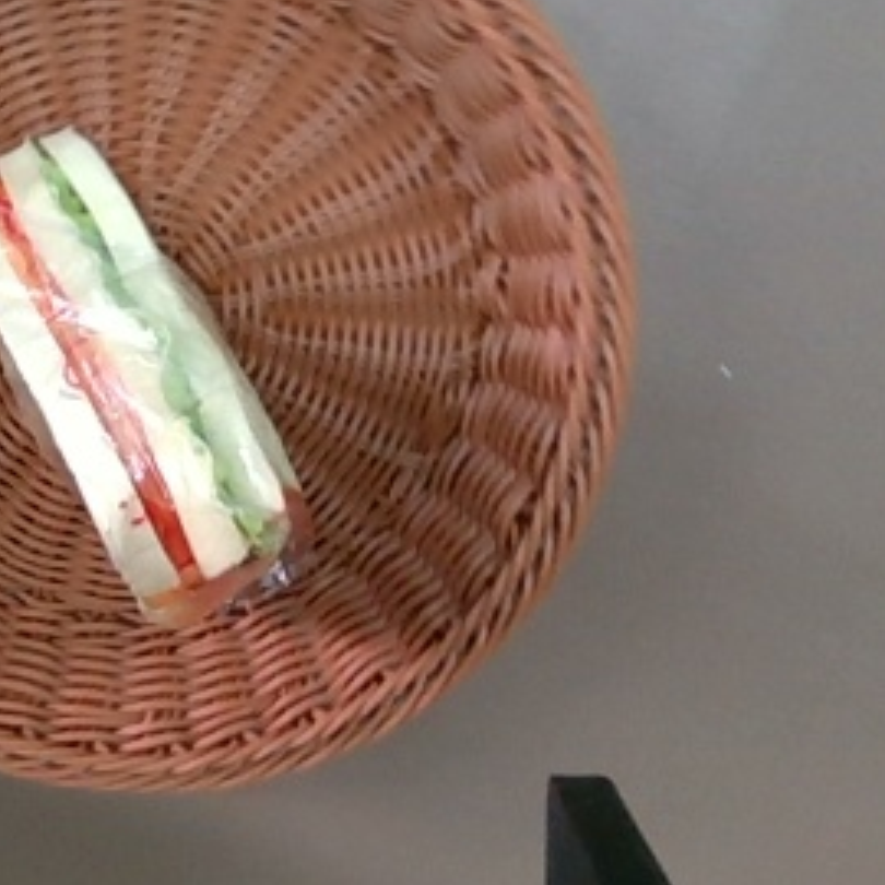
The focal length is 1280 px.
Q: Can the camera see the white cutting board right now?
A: no
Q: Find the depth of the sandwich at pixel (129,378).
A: about 0.333 meters
